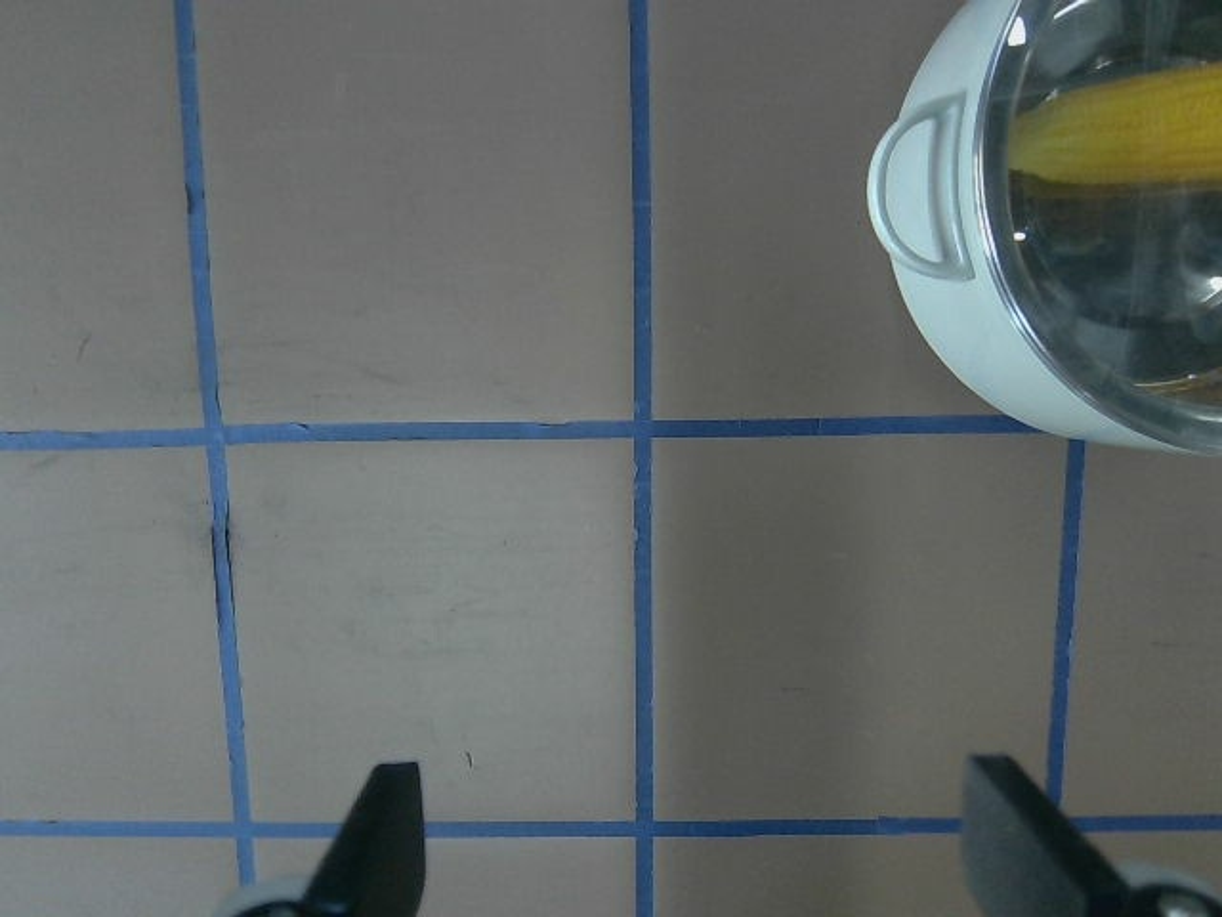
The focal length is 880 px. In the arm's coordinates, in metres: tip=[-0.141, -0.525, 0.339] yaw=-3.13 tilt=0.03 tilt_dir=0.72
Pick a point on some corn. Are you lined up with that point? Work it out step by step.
Corn: at (1148, 128)
Where the gripper would land: (652, 489)
Offset right in the image ≈ 0.214 m
Offset up in the image ≈ 0.170 m
Image right, in the arm's axes = (cos(yaw), sin(yaw)) = (cos(-3.13), sin(-3.13)) = (-1.000, -0.012)
Image up, in the arm's axes = (-sin(yaw), cos(yaw)) = (0.012, -1.000)
Move = offset right × image right + offset up × image up = 0.214 × (-1.000, -0.012) + 0.170 × (0.012, -1.000) = (-0.212, -0.173) m
New position = tip + move = (-0.141, -0.525) + (-0.212, -0.173) = (-0.353, -0.698) m
Length of the move = √((-0.212)² + (-0.173)²) = 0.274 m
Lined up (within 0.02 m)? 0.274 ≥ 0.02, so no
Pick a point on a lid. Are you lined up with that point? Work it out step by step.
Lid: at (1100, 115)
Where the gripper would land: (652, 489)
Offset right in the image ≈ 0.194 m
Offset up in the image ≈ 0.176 m
Image right, in the arm's axes = (cos(yaw), sin(yaw)) = (cos(-3.13), sin(-3.13)) = (-1.000, -0.012)
Image up, in the arm's axes = (-sin(yaw), cos(yaw)) = (0.012, -1.000)
Move = offset right × image right + offset up × image up = 0.194 × (-1.000, -0.012) + 0.176 × (0.012, -1.000) = (-0.192, -0.178) m
New position = tip + move = (-0.141, -0.525) + (-0.192, -0.178) = (-0.333, -0.703) m
Length of the move = √((-0.192)² + (-0.178)²) = 0.262 m
Lined up (within 0.02 m)? 0.262 ≥ 0.02, so no
